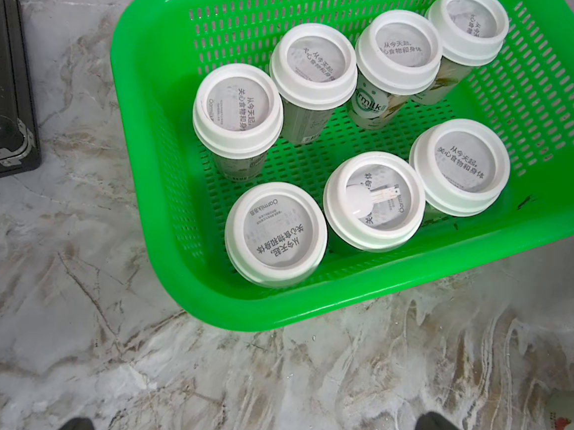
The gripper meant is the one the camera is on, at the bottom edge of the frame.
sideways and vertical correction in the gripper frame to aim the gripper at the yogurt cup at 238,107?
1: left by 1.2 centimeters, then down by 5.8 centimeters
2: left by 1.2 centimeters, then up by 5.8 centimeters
2: left by 1.2 centimeters, then up by 5.8 centimeters
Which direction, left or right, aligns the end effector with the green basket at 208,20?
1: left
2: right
1: left
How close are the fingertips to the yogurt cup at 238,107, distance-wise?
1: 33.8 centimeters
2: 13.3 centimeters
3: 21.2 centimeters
3: 21.2 centimeters
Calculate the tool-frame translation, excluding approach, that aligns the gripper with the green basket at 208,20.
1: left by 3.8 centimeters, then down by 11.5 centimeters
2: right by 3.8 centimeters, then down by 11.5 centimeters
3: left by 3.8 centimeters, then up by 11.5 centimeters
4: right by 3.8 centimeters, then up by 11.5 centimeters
3: left by 3.8 centimeters, then up by 11.5 centimeters
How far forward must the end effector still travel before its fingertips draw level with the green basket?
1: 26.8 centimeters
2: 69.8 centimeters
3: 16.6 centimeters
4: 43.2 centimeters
1: 26.8 centimeters
